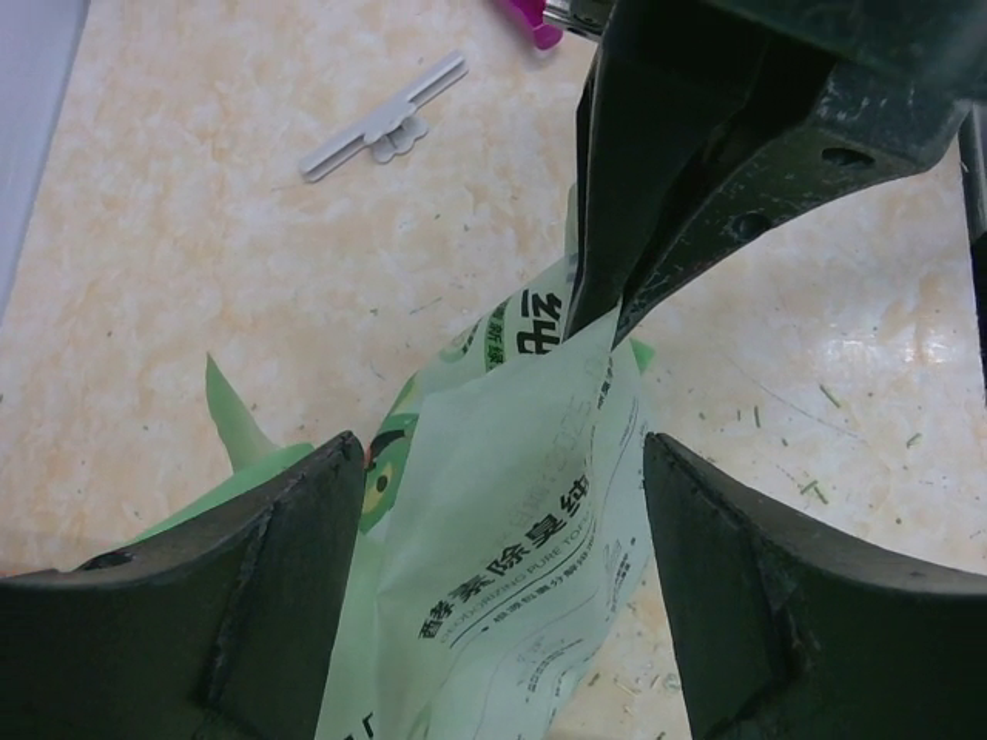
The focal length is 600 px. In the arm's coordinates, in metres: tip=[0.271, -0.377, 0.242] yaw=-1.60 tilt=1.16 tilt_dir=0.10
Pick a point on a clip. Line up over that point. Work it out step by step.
Clip: pixel (392, 127)
Going straight down, the gripper lands at: (515, 453)
Offset right in the image ≈ -0.142 m
Offset up in the image ≈ 0.264 m
Image right, in the arm's axes = (cos(yaw), sin(yaw)) = (cos(-1.60), sin(-1.60)) = (-0.029, -1.000)
Image up, in the arm's axes = (-sin(yaw), cos(yaw)) = (1.000, -0.029)
Move = offset right · image right + offset up · image up = -0.142 · (-0.029, -1.000) + 0.264 · (1.000, -0.029) = (0.268, 0.134) m
Target = tip + move = (0.271, -0.377) + (0.268, 0.134) = (0.539, -0.243) m
Length of the move = √(0.268² + 0.134²) = 0.300 m
Lined up already (within 0.02 m)? 0.300 ≥ 0.02, so no
